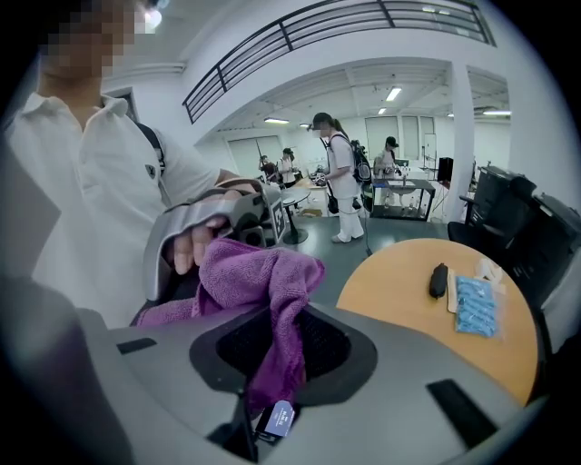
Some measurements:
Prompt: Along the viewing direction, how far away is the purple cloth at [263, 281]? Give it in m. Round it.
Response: 0.10

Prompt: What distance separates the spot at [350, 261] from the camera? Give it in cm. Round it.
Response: 162

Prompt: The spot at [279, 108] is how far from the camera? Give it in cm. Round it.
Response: 290

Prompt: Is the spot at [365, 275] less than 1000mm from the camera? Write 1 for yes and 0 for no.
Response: 1

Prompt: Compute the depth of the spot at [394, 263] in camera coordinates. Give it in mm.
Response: 541

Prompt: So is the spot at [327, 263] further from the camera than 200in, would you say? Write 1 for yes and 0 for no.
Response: 0

